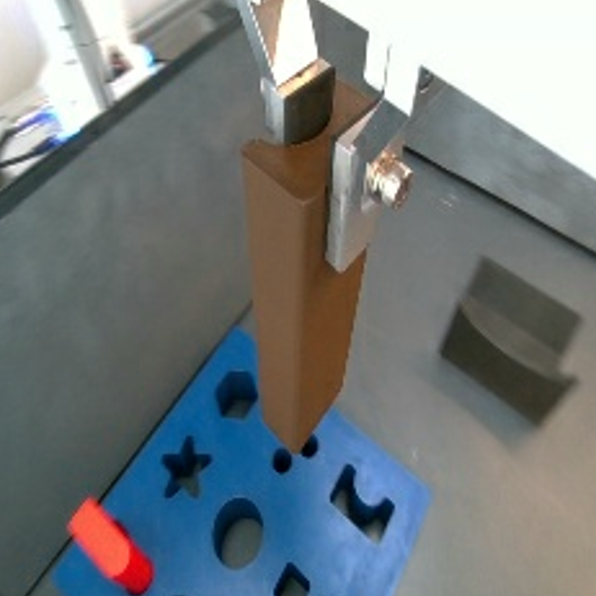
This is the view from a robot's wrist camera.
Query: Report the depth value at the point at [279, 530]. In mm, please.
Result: ~339 mm
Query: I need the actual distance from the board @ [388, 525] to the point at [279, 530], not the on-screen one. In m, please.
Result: ~0.105 m
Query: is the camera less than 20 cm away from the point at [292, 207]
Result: Yep
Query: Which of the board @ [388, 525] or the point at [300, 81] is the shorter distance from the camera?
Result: The point at [300, 81]
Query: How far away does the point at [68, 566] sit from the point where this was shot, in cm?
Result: ~32.7 cm
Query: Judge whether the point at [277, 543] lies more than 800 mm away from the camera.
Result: Nope
